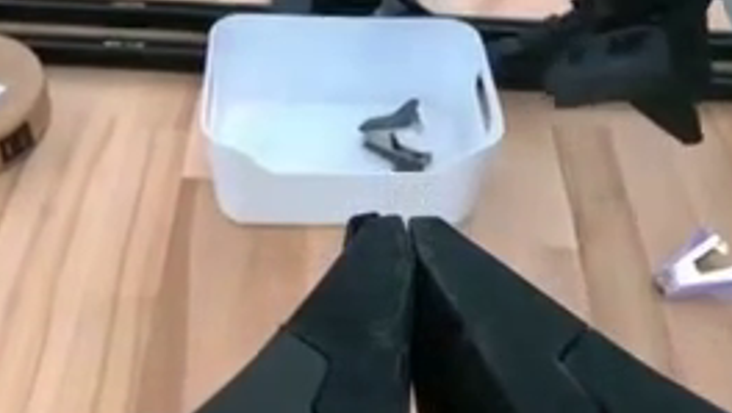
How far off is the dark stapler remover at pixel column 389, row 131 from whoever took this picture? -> 26.1 inches
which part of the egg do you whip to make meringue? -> the egg whites
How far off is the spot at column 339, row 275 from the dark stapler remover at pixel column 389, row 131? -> 22.8 inches
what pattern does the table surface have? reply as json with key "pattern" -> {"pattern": "wood grain"}
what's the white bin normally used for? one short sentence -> It's used for holding and organizing small items.
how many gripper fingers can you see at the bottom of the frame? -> two fingers
